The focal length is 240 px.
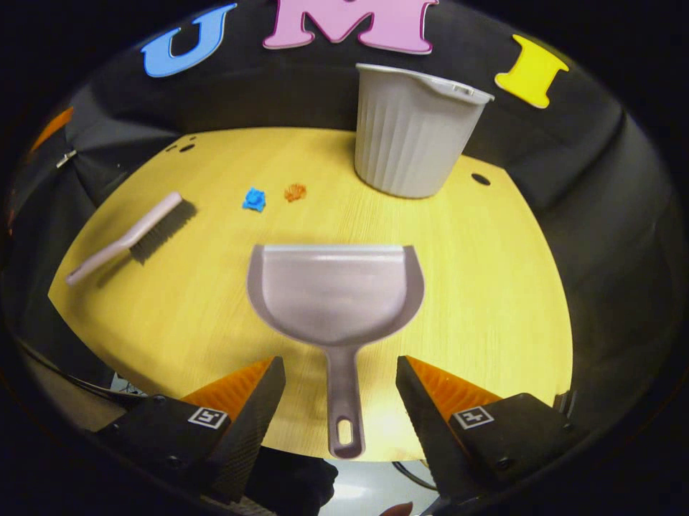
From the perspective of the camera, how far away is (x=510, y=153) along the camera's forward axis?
0.474 m

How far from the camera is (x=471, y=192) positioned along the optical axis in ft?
1.461

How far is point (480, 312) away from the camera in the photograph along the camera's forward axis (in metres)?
0.270

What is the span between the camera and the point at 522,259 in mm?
334

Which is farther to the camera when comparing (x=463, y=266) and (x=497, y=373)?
(x=463, y=266)

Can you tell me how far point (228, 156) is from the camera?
19.67 inches

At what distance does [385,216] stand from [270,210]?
0.200 m

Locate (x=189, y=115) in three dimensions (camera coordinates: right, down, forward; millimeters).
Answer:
(-526, -568, 502)

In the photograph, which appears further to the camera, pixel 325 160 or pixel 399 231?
pixel 325 160

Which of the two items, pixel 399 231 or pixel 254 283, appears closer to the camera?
pixel 254 283

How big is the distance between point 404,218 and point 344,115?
40.9 cm

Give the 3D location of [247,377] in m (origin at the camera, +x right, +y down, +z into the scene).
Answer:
(-0.059, 0.084, 0.115)

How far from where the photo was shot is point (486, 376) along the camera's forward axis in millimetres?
211

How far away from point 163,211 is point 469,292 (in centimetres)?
50.1

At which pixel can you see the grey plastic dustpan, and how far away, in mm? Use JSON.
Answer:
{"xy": [335, 294], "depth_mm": 284}

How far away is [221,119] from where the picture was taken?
0.546 metres

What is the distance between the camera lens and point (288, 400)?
19.9 cm

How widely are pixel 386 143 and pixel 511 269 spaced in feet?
1.026
